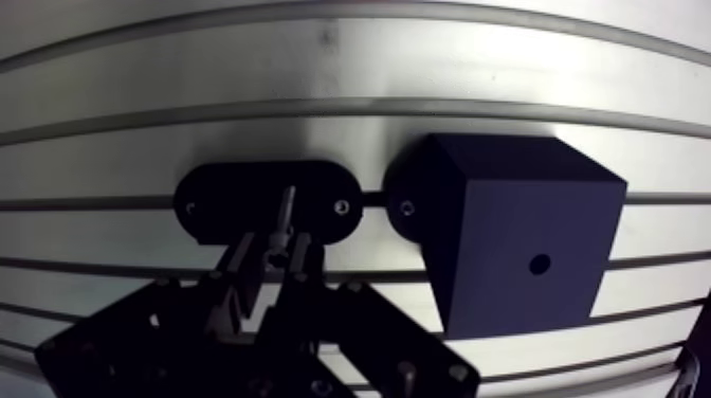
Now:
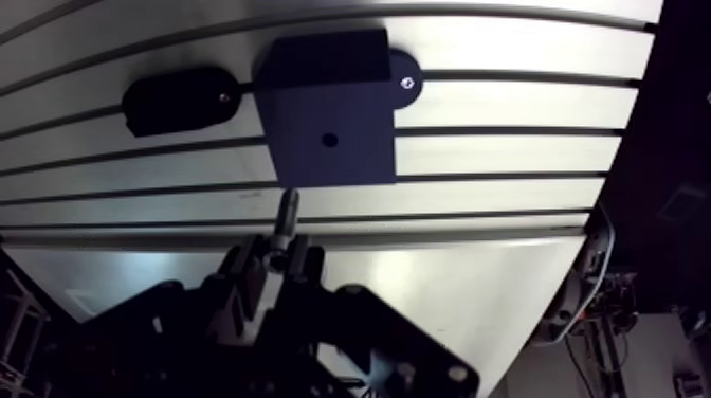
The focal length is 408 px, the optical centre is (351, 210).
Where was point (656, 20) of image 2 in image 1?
out of view
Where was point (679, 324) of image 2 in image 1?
out of view
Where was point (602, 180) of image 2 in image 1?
[700, 307]
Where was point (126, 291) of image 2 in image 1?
out of view
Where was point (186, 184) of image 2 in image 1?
hidden
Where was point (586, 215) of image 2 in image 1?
[679, 349]
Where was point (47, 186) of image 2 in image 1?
[32, 292]
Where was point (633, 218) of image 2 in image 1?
hidden
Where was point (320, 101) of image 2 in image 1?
[543, 206]
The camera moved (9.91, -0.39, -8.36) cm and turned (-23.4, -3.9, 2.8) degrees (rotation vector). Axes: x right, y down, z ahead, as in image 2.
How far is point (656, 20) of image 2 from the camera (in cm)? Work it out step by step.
In image 1: out of view, so can't triangulate
Estimated depth ≈ 20.9 cm
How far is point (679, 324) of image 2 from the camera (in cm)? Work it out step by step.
In image 1: out of view, so can't triangulate
Estimated depth ≈ 239.5 cm
